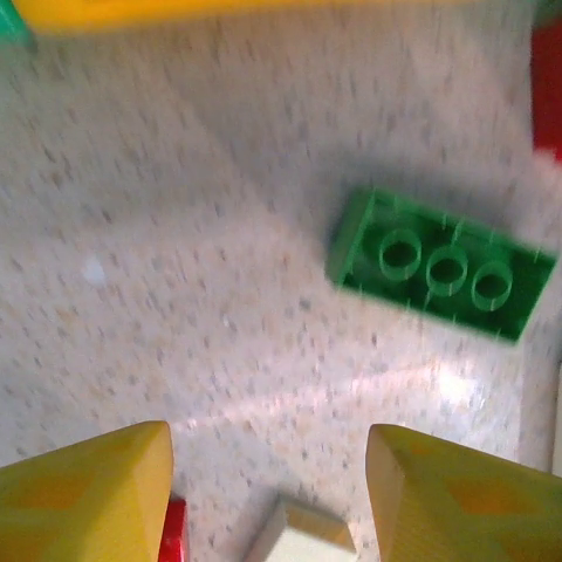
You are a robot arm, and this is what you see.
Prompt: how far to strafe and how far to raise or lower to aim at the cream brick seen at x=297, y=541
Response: Aiming the tool tip at the cream brick seen at x=297, y=541 without moving forward requires 1.1 centimeters right and 9.2 centimeters down.

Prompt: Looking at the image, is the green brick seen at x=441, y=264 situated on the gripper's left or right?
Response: To reach the green brick seen at x=441, y=264, the hand has to go right.

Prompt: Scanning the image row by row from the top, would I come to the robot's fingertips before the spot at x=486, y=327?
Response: No.

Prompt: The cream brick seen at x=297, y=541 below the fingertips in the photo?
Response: Yes.

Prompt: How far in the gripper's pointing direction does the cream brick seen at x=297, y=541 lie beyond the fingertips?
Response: Ignoring sideways offset, the cream brick seen at x=297, y=541 is ahead of the fingertips along the tool axis by 4.0 centimeters.

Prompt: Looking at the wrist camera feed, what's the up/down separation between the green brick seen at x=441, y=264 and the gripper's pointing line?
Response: To bring the jaws onto the green brick seen at x=441, y=264 vertically in the wrist view, the gripper should travel 1.3 centimeters up.

